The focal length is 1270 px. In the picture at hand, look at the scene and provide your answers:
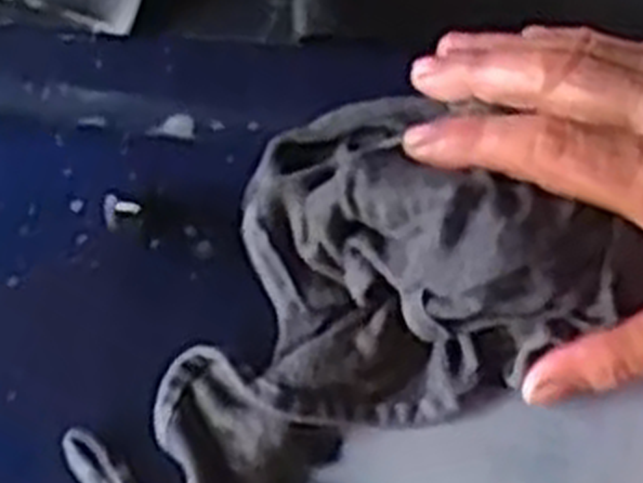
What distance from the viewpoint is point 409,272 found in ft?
1.365

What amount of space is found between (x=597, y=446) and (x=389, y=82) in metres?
0.153

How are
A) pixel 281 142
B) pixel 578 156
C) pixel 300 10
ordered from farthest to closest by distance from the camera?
pixel 300 10
pixel 281 142
pixel 578 156

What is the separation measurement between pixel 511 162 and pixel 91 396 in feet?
0.556

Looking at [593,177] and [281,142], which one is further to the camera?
[281,142]

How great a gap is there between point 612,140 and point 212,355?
0.153m

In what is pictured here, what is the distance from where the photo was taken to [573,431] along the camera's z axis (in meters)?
0.437

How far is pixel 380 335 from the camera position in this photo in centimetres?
43.9

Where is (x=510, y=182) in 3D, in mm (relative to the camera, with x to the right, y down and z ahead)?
(62, -19, 417)

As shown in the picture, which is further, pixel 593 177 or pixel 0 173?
pixel 0 173

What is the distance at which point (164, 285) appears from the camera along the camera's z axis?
0.465 metres

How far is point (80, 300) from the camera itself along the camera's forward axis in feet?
1.529

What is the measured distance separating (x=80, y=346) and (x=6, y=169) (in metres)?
0.077

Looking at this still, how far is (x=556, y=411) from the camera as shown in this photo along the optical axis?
0.437 meters

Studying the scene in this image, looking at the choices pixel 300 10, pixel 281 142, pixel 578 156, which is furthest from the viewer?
pixel 300 10

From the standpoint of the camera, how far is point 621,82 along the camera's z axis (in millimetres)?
425

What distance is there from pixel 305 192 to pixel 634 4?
0.173 metres

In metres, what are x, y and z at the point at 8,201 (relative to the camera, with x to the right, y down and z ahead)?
(-0.118, -0.015, 0.482)

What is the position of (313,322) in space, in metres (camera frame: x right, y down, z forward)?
(-0.003, 0.028, 0.443)

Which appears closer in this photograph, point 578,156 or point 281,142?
point 578,156

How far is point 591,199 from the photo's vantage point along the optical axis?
413mm

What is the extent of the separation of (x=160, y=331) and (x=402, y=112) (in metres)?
0.118

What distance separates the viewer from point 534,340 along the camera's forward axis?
428 mm
